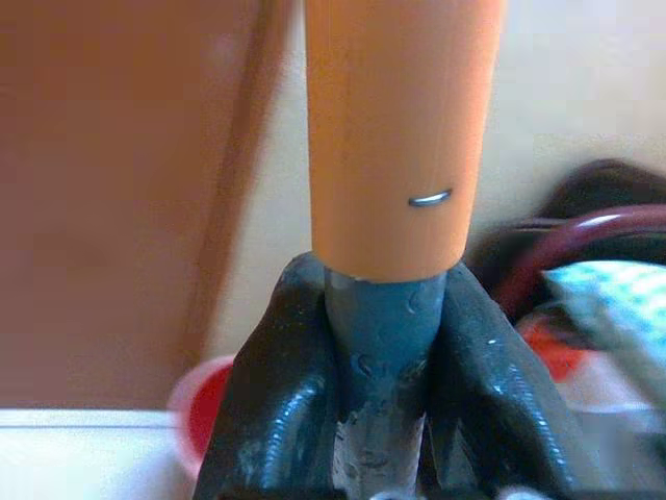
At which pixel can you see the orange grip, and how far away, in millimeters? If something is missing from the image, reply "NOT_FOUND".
(x=401, y=125), 53 mm

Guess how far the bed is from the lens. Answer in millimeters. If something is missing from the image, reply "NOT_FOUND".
NOT_FOUND

